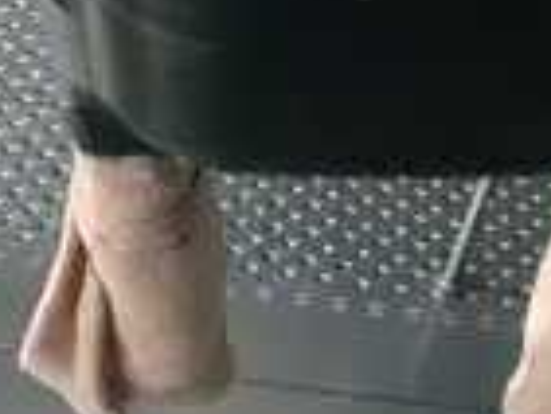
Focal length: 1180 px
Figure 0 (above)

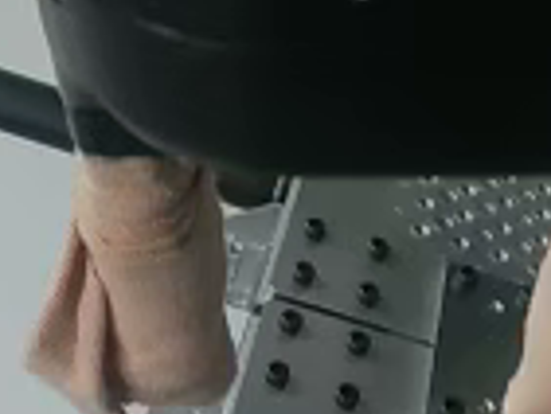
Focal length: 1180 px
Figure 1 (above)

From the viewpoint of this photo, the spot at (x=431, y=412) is 47.6 cm away.
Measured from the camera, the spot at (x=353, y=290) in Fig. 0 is 62.7 cm away.
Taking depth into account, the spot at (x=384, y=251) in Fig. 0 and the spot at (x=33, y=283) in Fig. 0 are 18.8 cm apart.
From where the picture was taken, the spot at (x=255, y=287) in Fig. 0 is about 62.1 cm away.
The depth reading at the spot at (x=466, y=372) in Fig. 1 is 49.6 cm.
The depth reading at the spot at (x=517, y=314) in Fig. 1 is 52.7 cm.
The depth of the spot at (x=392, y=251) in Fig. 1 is 54.4 cm.
